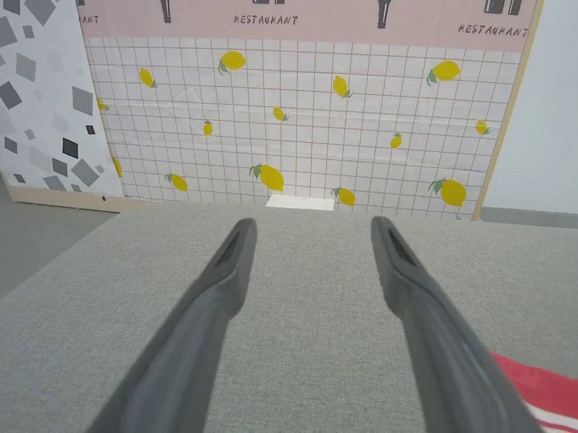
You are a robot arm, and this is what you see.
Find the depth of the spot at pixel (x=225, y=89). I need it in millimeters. I'd estimate 877 mm.
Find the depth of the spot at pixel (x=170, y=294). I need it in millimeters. I'd estimate 307 mm.
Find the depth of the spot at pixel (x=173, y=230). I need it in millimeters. I'd estimate 421 mm.
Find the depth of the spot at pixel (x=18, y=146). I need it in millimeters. I'd estimate 1115 mm.
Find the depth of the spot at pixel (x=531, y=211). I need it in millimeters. I'd estimate 1071 mm.
